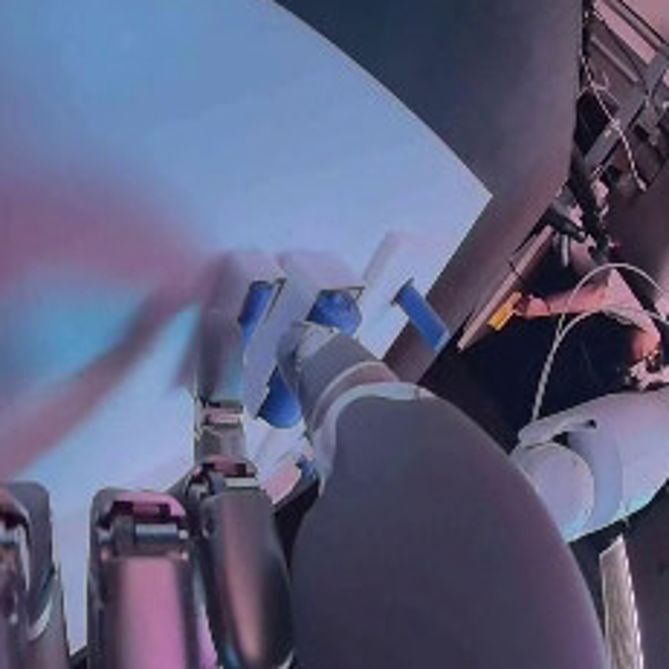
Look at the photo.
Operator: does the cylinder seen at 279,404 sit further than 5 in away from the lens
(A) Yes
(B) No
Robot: (A) Yes
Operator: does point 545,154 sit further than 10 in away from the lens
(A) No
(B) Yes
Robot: (B) Yes
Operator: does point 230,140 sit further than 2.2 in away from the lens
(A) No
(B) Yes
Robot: (B) Yes
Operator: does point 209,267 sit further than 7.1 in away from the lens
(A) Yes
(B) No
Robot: (B) No
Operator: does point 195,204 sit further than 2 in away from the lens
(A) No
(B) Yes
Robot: (B) Yes
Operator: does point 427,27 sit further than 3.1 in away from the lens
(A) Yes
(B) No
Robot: (A) Yes
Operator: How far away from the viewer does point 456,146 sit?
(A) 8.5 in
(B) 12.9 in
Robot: (A) 8.5 in
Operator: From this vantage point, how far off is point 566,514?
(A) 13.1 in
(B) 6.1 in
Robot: (A) 13.1 in
